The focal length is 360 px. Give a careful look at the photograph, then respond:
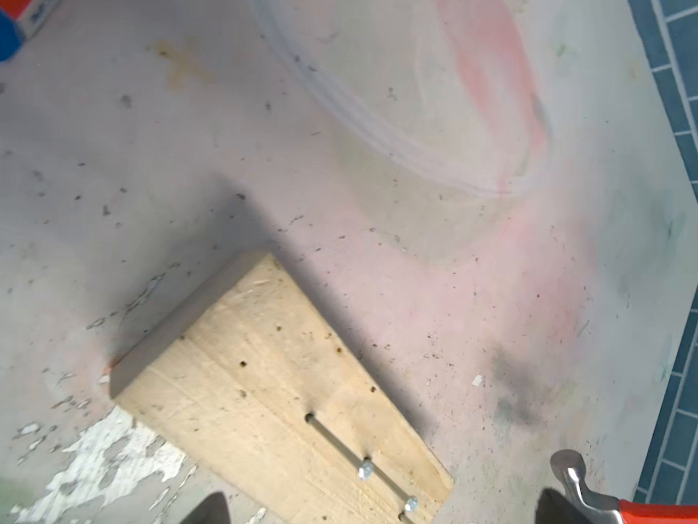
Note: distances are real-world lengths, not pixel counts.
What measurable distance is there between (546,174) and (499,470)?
0.895 ft

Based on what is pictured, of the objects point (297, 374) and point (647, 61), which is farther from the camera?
point (647, 61)

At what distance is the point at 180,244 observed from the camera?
17.6cm

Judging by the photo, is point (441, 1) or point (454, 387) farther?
point (454, 387)

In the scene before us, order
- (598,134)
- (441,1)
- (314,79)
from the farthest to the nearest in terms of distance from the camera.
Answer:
(598,134) > (441,1) > (314,79)

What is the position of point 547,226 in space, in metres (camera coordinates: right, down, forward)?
(0.193, -0.031, 0.332)

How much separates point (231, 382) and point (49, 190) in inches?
3.87

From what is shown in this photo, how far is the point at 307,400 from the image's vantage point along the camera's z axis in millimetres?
172

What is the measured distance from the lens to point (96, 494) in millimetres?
166

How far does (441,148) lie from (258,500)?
0.226 m

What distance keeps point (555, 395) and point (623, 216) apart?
0.730 ft

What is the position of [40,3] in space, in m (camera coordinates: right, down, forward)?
(-0.109, -0.086, 0.148)

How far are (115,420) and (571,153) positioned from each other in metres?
0.404

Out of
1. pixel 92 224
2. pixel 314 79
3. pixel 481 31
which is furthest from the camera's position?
pixel 481 31

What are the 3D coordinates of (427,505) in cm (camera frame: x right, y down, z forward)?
(5.3, 15.3, 22.4)

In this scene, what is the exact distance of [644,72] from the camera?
0.401 meters

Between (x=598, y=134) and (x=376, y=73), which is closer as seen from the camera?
(x=376, y=73)

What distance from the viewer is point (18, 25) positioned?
5.71 inches

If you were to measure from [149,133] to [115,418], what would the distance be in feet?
0.391

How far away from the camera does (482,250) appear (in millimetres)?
286

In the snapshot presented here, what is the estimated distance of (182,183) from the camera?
0.175 metres

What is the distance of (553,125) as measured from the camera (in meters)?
0.320

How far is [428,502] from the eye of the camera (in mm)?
224
